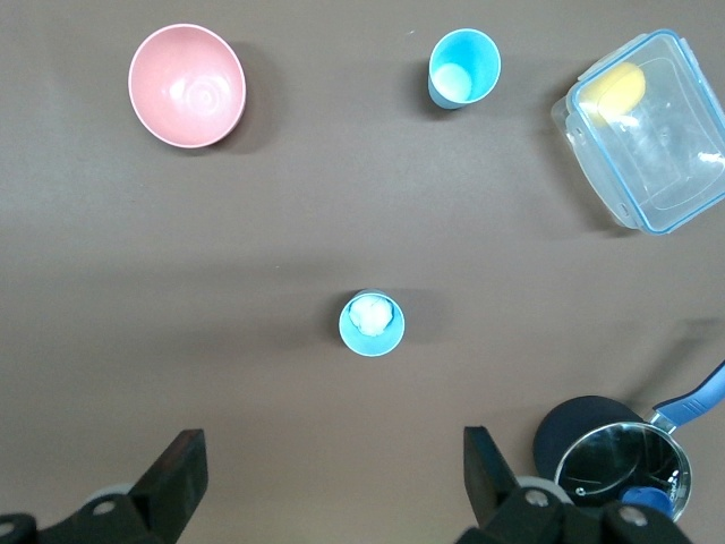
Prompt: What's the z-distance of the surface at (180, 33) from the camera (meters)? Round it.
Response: 0.51

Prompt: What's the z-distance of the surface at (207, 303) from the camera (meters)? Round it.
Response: 0.60

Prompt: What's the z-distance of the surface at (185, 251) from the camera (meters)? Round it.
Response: 0.59

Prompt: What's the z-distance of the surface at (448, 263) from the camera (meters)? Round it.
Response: 0.59

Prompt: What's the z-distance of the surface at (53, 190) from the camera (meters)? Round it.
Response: 0.58

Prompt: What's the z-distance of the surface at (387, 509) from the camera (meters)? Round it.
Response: 0.64

